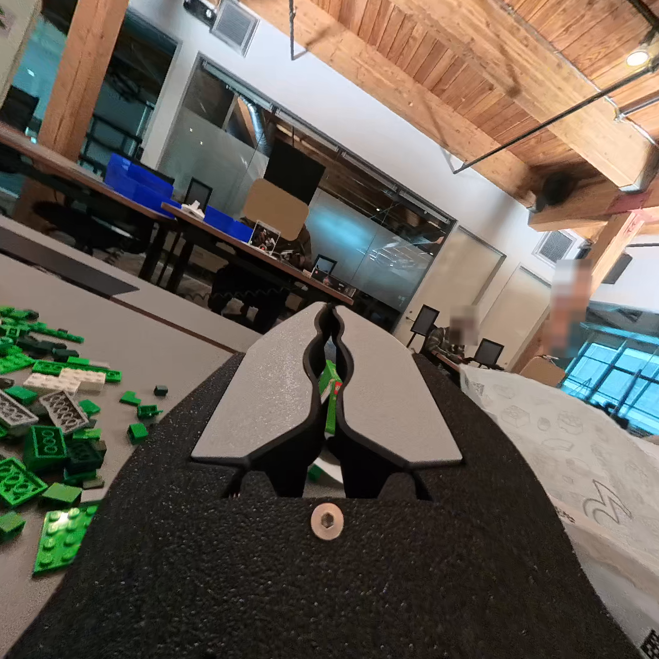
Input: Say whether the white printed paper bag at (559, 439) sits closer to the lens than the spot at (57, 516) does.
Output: No
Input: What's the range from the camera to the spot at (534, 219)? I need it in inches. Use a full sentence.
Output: Measured from the camera, the spot at (534, 219) is 157.4 inches away.
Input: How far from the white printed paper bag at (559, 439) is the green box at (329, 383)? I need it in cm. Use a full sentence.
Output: The real-world distance between the green box at (329, 383) and the white printed paper bag at (559, 439) is approximately 23.3 centimeters.
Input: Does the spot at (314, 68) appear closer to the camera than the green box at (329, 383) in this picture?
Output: No
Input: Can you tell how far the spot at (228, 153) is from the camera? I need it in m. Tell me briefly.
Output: The depth of the spot at (228, 153) is 3.469 meters.
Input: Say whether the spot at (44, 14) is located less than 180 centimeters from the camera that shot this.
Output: No
